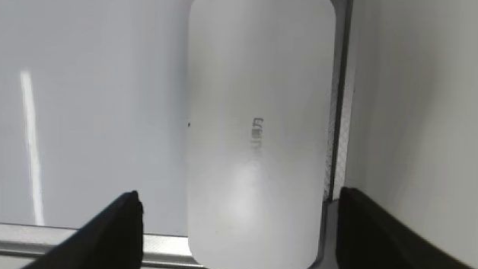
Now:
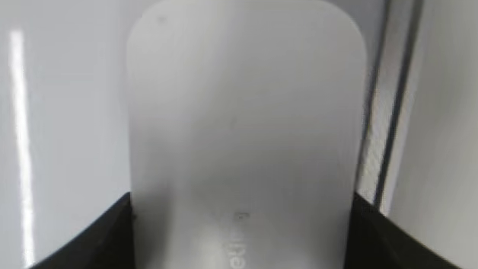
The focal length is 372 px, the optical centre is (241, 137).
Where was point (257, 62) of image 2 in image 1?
out of view
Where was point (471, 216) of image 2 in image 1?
[440, 135]
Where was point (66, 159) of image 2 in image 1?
[55, 109]
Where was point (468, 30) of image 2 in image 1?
out of view
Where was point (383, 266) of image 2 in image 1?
on the gripper
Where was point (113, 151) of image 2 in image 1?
[97, 97]
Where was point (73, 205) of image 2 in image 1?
[63, 154]
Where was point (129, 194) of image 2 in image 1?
on the gripper
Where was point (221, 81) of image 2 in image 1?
out of view
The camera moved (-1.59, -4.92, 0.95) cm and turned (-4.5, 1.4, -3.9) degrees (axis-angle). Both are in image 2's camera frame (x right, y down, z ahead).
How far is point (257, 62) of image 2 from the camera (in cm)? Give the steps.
Match in image 1: out of view, so can't triangulate
Depth by eye ≈ 9.1 cm
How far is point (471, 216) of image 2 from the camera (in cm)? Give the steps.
Match in image 1: (440, 135)
Lens distortion: small
Without the rotation = (440, 135) rotated by (4.5, -1.4, 3.9) degrees = (430, 119)
Disparity in y = 119 - 216 = -97 px
Pixels from centre = 119 - 137 = -18 px
Depth = (focal length * move down - pixels from centre * move ahead) / disparity = (372 * (-4.92) - (-18) * 0.95) / (-97) = (-1830.24 - (-17.1)) / (-97) = -1813.14 / (-97) = 18.7 cm
